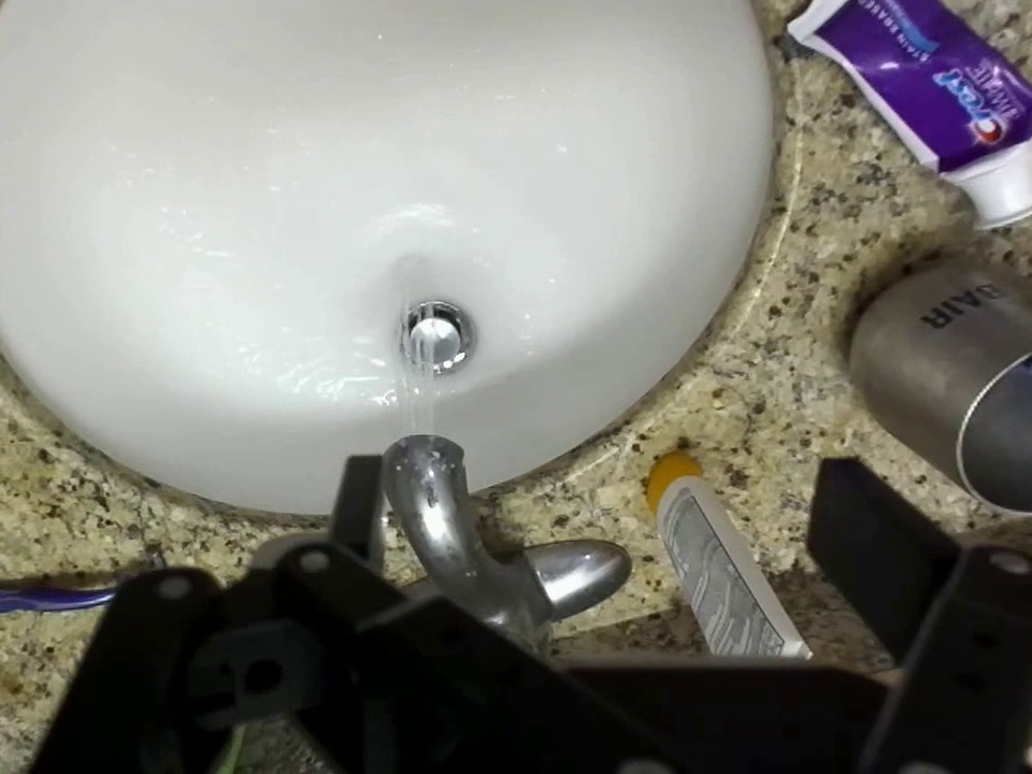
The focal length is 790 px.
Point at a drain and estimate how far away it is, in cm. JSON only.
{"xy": [439, 331], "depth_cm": 41.3}
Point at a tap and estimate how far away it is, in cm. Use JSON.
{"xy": [529, 587], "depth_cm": 42.6}
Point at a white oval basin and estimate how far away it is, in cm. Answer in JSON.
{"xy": [233, 154], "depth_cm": 37.5}
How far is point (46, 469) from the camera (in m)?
0.435
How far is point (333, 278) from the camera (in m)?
0.403
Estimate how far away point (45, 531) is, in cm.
45.1
